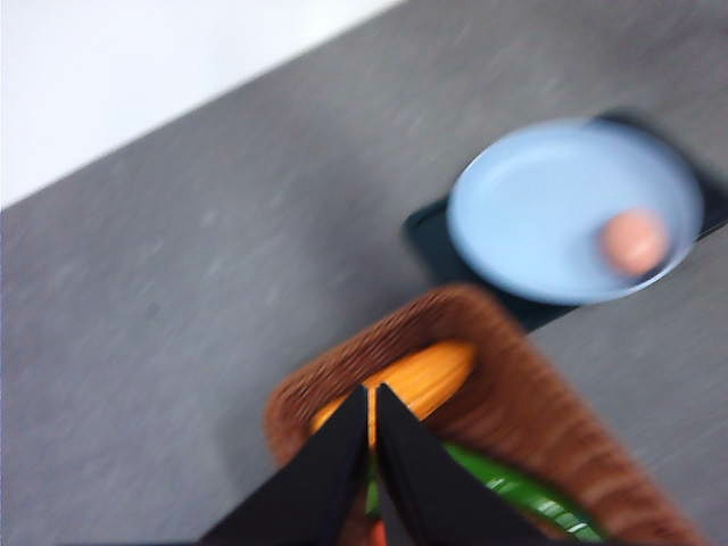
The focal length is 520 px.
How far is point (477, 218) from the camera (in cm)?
51.2
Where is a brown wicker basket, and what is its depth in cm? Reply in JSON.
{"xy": [514, 412], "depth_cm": 40.2}
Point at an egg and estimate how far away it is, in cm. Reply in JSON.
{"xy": [635, 236], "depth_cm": 44.6}
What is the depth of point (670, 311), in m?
0.438
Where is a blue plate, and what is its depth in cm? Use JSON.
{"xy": [531, 204], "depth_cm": 51.6}
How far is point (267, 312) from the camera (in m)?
0.520
